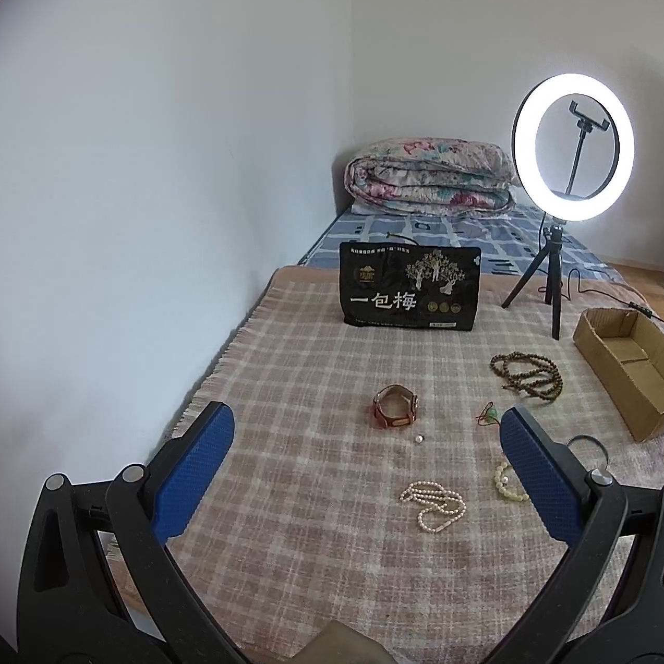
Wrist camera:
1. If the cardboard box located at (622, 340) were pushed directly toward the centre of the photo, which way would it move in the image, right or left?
left
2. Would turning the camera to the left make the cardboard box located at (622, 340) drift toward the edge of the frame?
yes
